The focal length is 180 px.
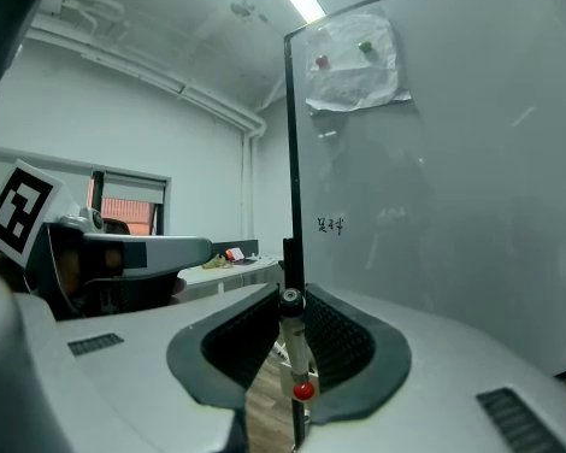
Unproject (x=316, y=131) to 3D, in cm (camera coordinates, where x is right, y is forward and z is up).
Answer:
(6.5, 32.6, 18.7)

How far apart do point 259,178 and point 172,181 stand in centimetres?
133.5

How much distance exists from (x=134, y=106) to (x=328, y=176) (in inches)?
99.50

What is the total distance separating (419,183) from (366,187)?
8.5 cm

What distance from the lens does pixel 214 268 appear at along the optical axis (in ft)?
6.570

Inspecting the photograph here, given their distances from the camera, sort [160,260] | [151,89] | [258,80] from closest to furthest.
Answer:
[160,260] → [151,89] → [258,80]

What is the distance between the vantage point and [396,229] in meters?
0.259

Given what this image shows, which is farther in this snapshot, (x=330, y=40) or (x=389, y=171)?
(x=330, y=40)

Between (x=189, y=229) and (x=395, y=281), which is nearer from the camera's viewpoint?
(x=395, y=281)

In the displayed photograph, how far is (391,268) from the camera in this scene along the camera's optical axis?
265 millimetres

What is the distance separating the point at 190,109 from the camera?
2066mm

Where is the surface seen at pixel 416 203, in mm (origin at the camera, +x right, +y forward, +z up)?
(204, 239, 31)

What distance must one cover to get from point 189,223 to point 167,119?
4.422ft

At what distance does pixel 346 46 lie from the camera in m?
0.269

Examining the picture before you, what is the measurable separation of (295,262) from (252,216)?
2572 mm

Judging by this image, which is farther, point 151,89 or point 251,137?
point 251,137

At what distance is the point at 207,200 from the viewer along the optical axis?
234.0cm

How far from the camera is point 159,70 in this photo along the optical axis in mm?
1362

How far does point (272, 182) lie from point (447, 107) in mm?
2642

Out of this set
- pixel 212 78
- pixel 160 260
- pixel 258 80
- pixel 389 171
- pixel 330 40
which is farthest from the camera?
pixel 258 80

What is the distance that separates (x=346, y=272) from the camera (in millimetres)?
309

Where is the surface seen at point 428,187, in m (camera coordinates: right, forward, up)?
(0.221, 0.227, 0.053)

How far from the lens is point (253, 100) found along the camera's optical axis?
104.52 inches
